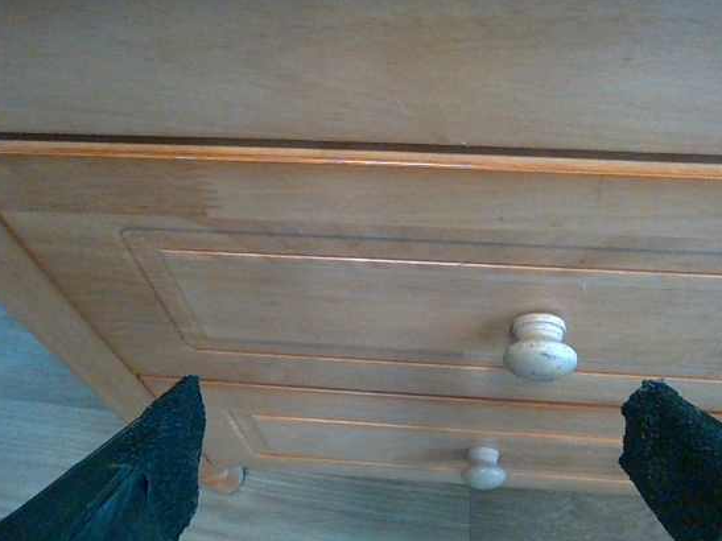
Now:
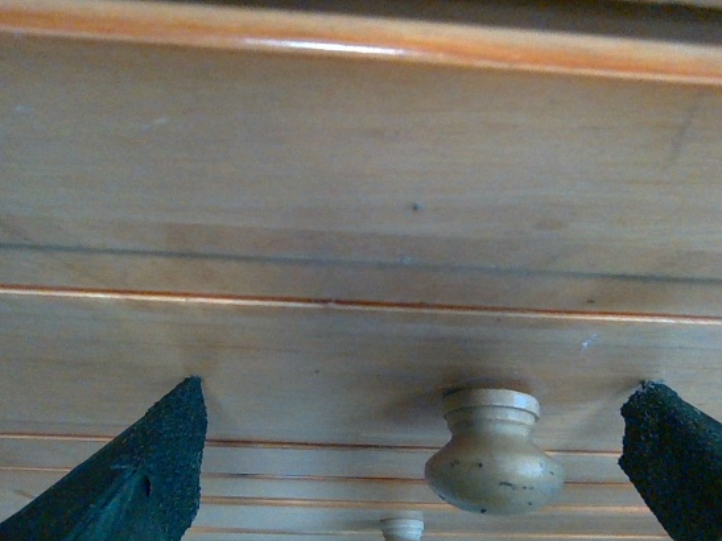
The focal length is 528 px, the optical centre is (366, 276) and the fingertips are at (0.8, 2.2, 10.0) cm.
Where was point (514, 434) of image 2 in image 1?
[550, 335]
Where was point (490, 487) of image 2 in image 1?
[537, 356]
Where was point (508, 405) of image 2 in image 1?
[546, 321]
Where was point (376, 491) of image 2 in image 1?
[465, 413]
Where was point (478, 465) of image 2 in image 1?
[530, 346]
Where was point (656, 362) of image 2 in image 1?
[625, 298]
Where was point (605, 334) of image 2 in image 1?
[593, 279]
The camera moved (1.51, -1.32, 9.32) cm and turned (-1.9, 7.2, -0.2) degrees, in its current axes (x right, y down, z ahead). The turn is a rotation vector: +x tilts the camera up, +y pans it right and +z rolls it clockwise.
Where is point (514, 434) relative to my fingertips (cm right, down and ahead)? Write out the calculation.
Same point in image 1: (550, 335)
Lens distortion: small
Corrected for the turn = (550, 335) rotated by (1.9, -7.2, 0.2) degrees = (478, 316)
Shift in y = 316 - 434 = -118 px
Pixels from centre = 316 - 276 = 40 px
Depth = (focal length * move down - pixels from centre * move ahead) / shift = (528 * (-1.32) - 40 * 9.32) / (-118) = (-696.96 - 372.8) / (-118) = -1069.76 / (-118) = 9.1 cm
Right of the camera = (x - centre x) * depth / focal length = (514 - 366) * 9.1 / 528 = 2.6 cm
Down from the camera = (y - centre y) * depth / focal length = (434 - 276) * 9.1 / 528 = 2.7 cm
Offset = (right, down, depth) - fingertips = (2.6, 2.7, 9.1) - (0.8, 2.2, 10.0) = (1.8, 0.5, -0.9) cm
If I closed now, would that point be between the fingertips? yes
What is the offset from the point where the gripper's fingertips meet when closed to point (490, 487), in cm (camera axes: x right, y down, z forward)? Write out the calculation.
Same point in image 1: (537, 356)
Lens distortion: small
Corrected for the turn = (537, 356) rotated by (1.9, -7.2, 0.2) degrees = (465, 336)
Shift in y = 336 - 487 = -151 px
Pixels from centre = 336 - 276 = 60 px
Depth = (focal length * move down - pixels from centre * move ahead) / shift = (528 * (-1.32) - 60 * 9.32) / (-151) = (-696.96 - 559.2) / (-151) = -1256.16 / (-151) = 8.3 cm
Right of the camera = (x - centre x) * depth / focal length = (490 - 366) * 8.3 / 528 = 1.9 cm
Down from the camera = (y - centre y) * depth / focal length = (487 - 276) * 8.3 / 528 = 3.3 cm
Offset = (right, down, depth) - fingertips = (1.9, 3.3, 8.3) - (0.8, 2.2, 10.0) = (1.1, 1.1, -1.7) cm
If I closed now, would that point be between the fingertips? yes
